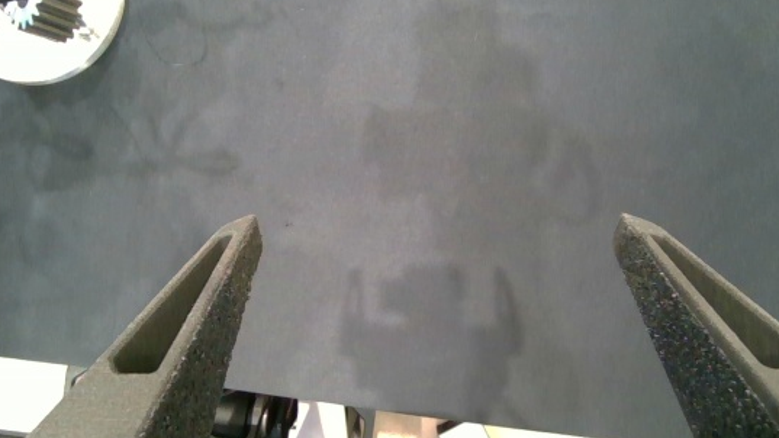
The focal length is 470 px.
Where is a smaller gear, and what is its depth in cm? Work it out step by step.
Position in the image: (44, 13)
Edge pixels: (9, 15), (80, 15)
Apparent size = 80 - 9 = 71 px
Physical size: about 4.9 cm
Distance from the camera = focal length * physical size / apparent size = 470 * 4.9 / 71 = 32.4 cm
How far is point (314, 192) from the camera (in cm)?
34.1
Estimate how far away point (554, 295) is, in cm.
33.3
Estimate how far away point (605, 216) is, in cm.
33.1
